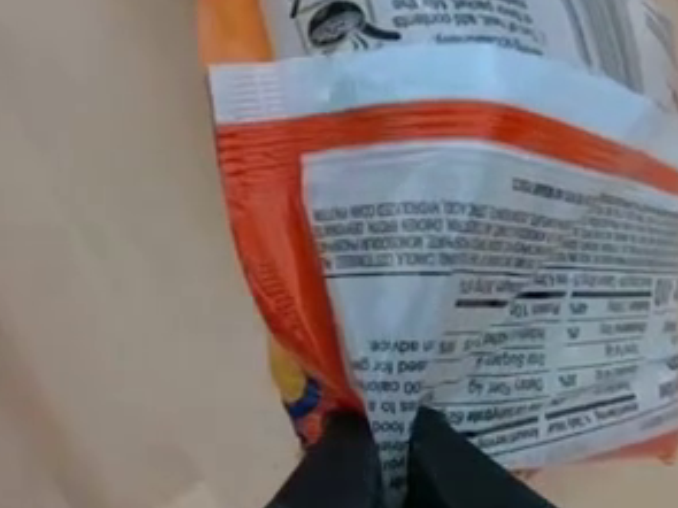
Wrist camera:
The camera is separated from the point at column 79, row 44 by 25.4 centimetres.
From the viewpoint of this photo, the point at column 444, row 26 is 10.0 centimetres away.
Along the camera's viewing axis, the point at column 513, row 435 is 10.7 centimetres out.
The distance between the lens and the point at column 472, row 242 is 9.7 centimetres.
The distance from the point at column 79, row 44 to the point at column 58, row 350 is 10.3 centimetres.
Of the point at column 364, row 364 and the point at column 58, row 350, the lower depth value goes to the point at column 364, row 364.
